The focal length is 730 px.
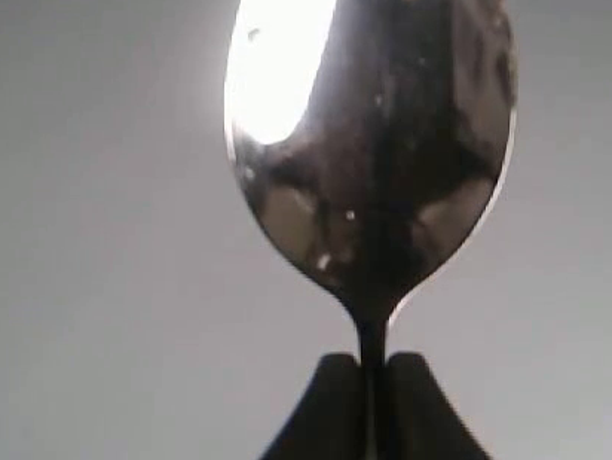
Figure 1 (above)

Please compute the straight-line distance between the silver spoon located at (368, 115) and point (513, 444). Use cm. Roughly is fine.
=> 53 cm
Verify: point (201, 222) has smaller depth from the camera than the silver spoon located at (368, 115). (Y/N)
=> N
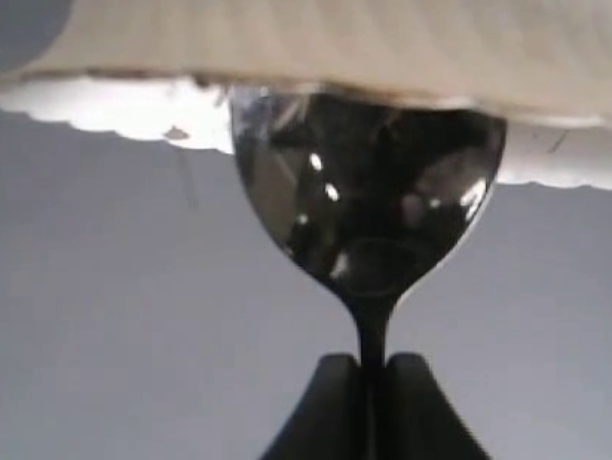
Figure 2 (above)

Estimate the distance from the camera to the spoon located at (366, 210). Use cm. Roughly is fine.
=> 10 cm
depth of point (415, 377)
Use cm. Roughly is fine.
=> 11 cm
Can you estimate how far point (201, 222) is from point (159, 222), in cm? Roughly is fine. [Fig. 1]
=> 3 cm
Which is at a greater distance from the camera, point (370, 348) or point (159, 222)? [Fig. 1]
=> point (159, 222)
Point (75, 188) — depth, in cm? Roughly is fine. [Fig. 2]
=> 63 cm
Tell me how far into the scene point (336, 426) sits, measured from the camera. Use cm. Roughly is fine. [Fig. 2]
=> 9 cm
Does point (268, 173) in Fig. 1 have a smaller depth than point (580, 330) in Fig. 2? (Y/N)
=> Y
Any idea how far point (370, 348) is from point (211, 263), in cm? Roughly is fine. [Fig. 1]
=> 49 cm
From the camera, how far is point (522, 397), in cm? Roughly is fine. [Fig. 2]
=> 65 cm
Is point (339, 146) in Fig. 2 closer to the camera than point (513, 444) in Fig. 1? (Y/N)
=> Y
